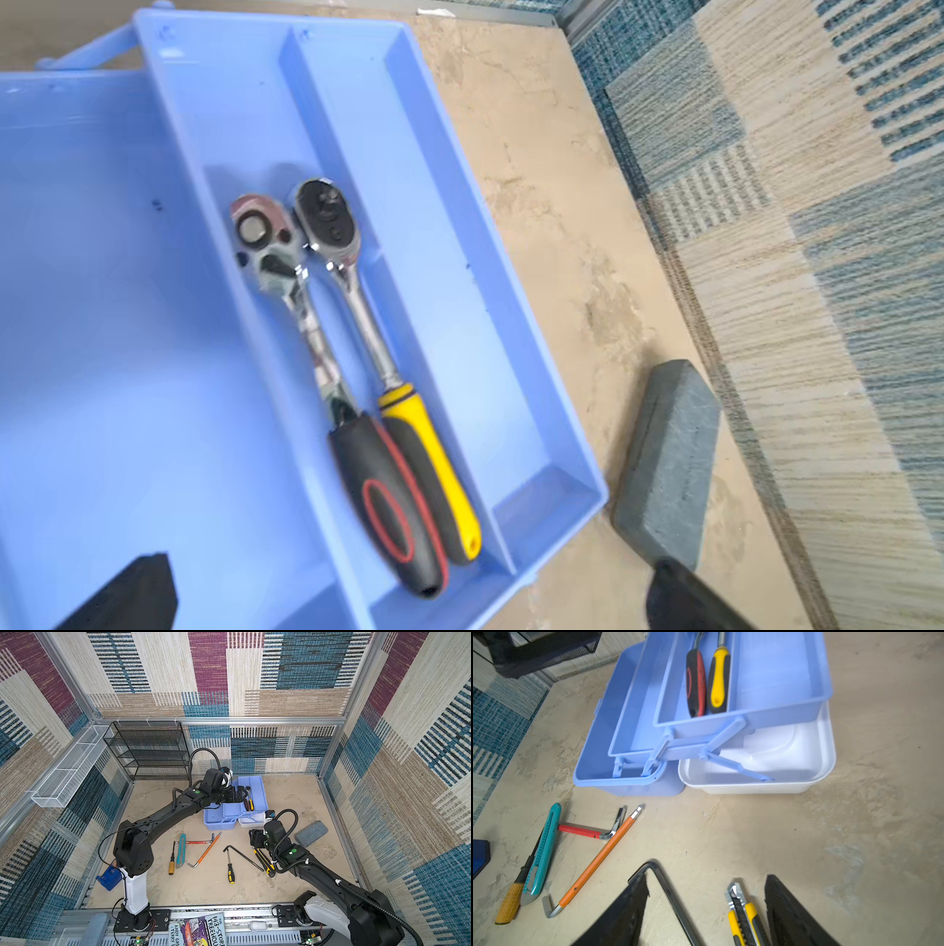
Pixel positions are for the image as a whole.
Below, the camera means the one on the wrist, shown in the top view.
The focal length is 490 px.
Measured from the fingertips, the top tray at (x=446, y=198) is 18.1 centimetres away.
